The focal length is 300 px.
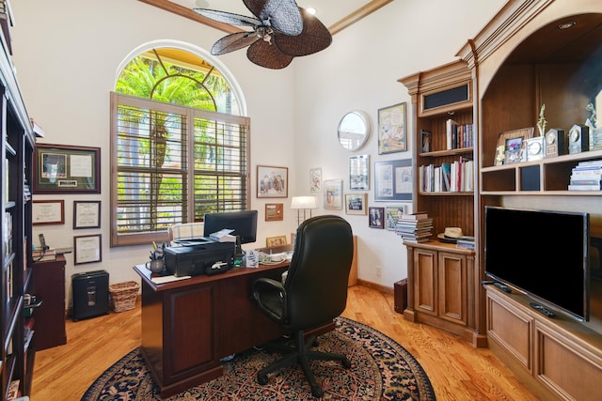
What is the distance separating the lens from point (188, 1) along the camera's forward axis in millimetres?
4023

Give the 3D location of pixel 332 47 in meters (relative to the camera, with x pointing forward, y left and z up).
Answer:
(4.69, -0.50, 2.43)

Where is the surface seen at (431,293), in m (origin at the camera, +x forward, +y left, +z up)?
(2.97, -1.31, -0.94)

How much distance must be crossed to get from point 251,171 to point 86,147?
2231mm

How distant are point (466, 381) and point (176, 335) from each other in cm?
206

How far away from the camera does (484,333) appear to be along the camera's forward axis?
2.58 m

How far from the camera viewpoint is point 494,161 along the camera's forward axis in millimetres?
2570

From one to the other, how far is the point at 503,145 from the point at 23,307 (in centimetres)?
371

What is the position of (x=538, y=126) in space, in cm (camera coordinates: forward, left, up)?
(223, -179, 56)

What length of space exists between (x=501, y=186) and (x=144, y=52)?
4561 mm

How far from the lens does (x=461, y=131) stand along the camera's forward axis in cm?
293

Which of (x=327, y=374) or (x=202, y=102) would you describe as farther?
(x=202, y=102)

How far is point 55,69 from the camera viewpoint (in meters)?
3.29

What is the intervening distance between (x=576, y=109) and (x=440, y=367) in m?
2.15

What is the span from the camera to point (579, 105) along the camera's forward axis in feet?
6.84

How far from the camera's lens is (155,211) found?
3941 millimetres

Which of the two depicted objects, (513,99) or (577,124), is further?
(513,99)

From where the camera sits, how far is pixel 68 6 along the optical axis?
11.0 ft

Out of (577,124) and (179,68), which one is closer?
(577,124)

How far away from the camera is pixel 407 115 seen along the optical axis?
3.69 metres

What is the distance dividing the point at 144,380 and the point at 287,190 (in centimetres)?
364

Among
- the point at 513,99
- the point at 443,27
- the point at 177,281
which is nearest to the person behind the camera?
the point at 177,281

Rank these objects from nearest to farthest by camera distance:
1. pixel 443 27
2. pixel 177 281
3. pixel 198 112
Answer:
pixel 177 281
pixel 443 27
pixel 198 112
